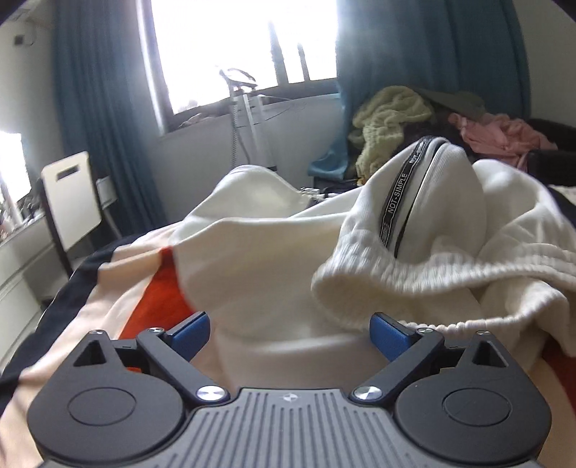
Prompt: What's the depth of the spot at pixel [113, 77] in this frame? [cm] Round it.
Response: Close to 110 centimetres.

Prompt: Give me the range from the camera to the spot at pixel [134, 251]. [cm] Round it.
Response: That's 35 centimetres.

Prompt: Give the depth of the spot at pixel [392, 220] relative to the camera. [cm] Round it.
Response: 20 centimetres from the camera.

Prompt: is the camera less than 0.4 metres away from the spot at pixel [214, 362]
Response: yes

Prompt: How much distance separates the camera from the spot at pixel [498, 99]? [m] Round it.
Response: Somewhere near 1.13 metres.

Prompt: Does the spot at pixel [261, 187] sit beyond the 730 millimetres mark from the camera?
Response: no

